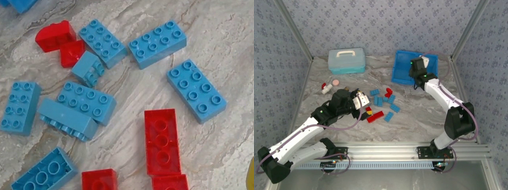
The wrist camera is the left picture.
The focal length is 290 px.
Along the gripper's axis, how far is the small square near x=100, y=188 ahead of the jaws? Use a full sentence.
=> Counting only the direction the gripper points, the small square near x=100, y=188 is ahead of the jaw tips by 12.8 centimeters.
